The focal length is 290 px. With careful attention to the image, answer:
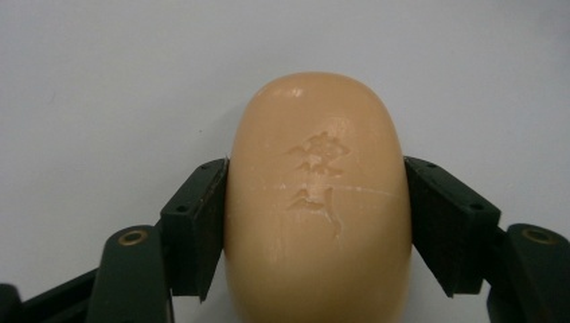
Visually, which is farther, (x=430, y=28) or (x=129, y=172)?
(x=430, y=28)

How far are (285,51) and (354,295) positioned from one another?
5.06 inches

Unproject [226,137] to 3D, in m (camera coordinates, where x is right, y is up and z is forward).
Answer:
(-0.027, 0.011, 0.136)

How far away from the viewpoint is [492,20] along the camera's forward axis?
0.168m

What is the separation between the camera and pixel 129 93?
5.80 inches

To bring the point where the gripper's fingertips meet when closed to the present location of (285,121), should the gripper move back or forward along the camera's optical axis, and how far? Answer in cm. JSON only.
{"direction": "back", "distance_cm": 2.6}

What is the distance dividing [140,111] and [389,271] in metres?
0.130

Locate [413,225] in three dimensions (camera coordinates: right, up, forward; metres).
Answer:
(0.039, -0.019, 0.087)

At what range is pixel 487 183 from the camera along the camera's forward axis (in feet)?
0.407

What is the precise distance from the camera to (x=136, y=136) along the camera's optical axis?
136 mm

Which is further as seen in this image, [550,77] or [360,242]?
[550,77]

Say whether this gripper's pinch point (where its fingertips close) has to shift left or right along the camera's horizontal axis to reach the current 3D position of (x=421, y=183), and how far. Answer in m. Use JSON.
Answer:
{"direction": "right", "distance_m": 0.028}

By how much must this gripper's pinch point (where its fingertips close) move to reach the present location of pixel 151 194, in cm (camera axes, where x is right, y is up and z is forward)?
(-6.7, -0.8, 1.1)

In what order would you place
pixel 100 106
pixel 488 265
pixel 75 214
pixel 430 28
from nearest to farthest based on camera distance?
1. pixel 488 265
2. pixel 75 214
3. pixel 100 106
4. pixel 430 28

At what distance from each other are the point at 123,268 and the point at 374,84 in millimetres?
134

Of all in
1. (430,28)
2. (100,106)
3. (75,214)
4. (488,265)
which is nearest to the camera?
(488,265)

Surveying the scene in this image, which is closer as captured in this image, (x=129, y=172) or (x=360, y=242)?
(x=360, y=242)

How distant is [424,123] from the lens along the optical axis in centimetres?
13.8

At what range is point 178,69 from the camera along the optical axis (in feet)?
0.506

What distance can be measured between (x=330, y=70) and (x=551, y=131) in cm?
10.8

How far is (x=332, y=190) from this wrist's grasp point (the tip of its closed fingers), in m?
0.036

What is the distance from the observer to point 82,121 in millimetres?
140

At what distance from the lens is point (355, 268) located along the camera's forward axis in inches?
2.82

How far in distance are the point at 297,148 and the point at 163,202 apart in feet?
0.234

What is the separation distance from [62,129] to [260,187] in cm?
11.8

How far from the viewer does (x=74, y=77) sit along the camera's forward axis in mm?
153

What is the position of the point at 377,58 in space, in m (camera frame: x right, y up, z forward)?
(0.050, 0.055, 0.156)
